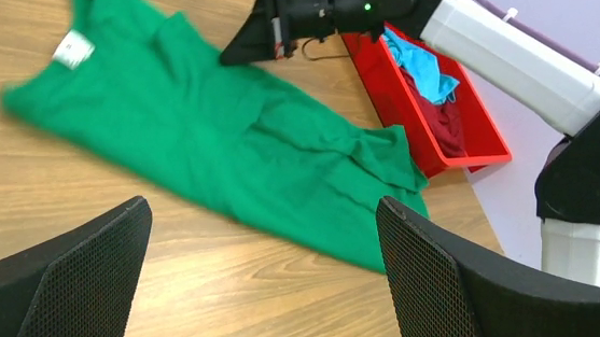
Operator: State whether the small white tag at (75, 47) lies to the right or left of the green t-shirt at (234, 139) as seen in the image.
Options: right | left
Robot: left
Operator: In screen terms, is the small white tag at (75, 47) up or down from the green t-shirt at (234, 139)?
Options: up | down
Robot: up
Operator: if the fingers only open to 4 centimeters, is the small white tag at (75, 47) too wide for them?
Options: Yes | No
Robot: No
